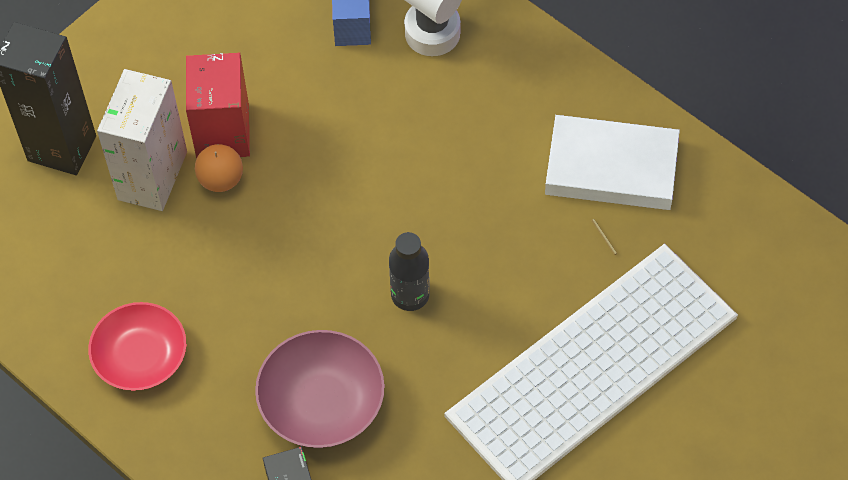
Prompt: Estimate how far from the lens the box located at column 217, row 102 is. Give it in feet. A rough figure will do. Digits only.
Response: 8

Prompt: what is distance between the box located at column 217, row 102 and the keyboard located at column 590, row 367
Give it in feet. A rough figure will do. Digits only.
Response: 2

Prompt: Tell me the distance between the camera and point column 697, row 222. Give it in feet. A rough figure will do. Digits only.
Response: 8

Prompt: What's the range from the camera to the keyboard located at column 590, row 367? Give it in feet. A rough figure will do. Digits only.
Response: 8

Prompt: From where this photo was taken, how far away is point column 143, row 404? Give it in feet. A rough figure will do. Digits only.
Response: 8

Prompt: Camera distance of point column 329, row 430? Give it in feet. A rough figure will do. Digits only.
Response: 8

Prompt: Does point column 611, row 220 fall at a range of less than 5 feet from the camera? Yes or no?
Response: No

